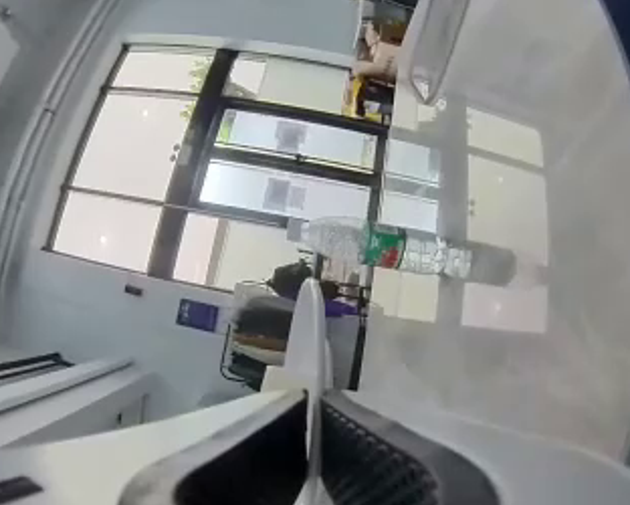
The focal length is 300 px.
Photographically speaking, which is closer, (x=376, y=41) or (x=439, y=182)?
(x=439, y=182)

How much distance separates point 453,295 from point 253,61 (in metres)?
5.157

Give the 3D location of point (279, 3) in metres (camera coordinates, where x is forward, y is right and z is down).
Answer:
(4.073, -0.565, -4.055)

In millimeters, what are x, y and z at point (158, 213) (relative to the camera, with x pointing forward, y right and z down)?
(3846, -2131, -528)

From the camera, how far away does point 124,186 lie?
3870 millimetres

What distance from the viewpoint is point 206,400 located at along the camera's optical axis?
3.288m

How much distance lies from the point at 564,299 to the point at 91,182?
5165mm

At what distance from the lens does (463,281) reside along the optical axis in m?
0.394

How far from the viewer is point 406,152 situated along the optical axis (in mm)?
746

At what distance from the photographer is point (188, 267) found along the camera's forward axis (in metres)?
3.800

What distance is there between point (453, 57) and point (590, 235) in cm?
46.7

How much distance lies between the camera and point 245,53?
4.282 meters

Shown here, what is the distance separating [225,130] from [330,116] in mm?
1554

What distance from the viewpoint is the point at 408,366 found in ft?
1.735

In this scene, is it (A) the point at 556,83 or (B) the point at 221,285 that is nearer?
(A) the point at 556,83

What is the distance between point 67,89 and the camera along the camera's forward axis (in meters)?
3.504

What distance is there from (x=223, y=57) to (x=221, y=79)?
45.9 cm

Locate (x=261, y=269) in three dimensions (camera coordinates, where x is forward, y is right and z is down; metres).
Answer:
(3.882, -0.690, 0.223)

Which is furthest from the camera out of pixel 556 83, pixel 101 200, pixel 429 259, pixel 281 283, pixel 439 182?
pixel 101 200

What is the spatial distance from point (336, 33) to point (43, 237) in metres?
5.357

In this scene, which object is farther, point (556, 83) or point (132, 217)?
point (132, 217)

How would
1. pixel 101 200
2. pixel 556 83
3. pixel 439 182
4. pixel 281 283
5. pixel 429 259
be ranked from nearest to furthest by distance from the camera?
1. pixel 556 83
2. pixel 429 259
3. pixel 439 182
4. pixel 281 283
5. pixel 101 200

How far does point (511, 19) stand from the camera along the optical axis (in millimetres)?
304
